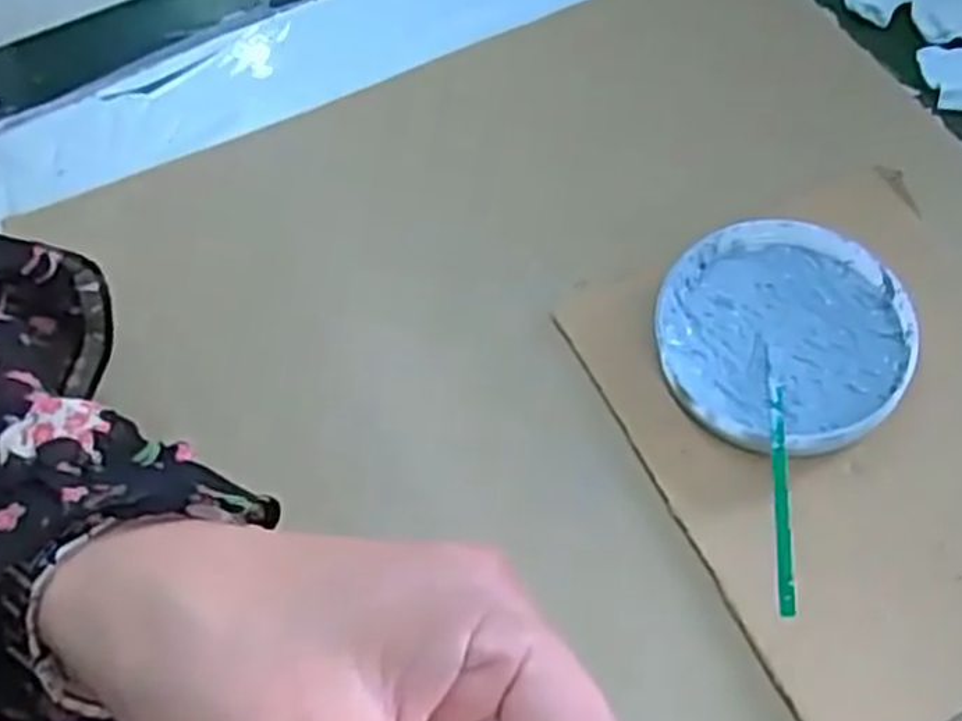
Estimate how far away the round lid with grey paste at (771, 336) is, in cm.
39.3
